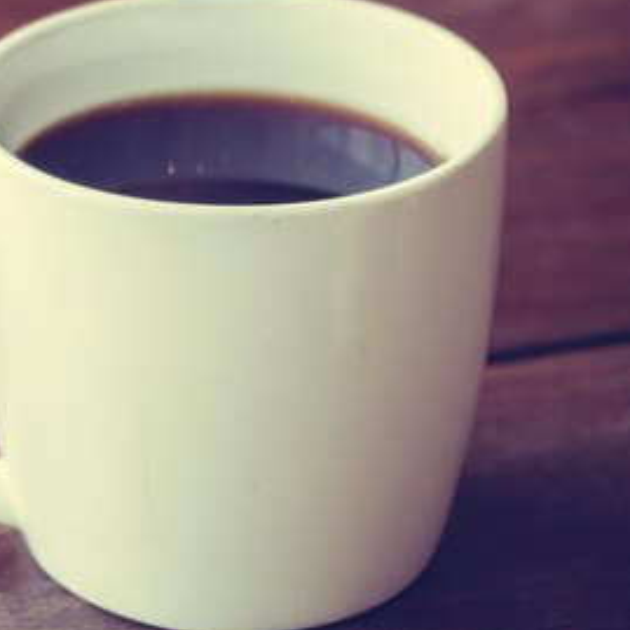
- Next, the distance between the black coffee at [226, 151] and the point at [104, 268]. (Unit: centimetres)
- 5.9 centimetres
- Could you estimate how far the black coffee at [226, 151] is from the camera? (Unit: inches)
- 20.3 inches
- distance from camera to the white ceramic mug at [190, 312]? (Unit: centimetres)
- 46.2 centimetres
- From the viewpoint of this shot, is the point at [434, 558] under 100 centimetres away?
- Yes
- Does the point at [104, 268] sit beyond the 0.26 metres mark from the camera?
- Yes
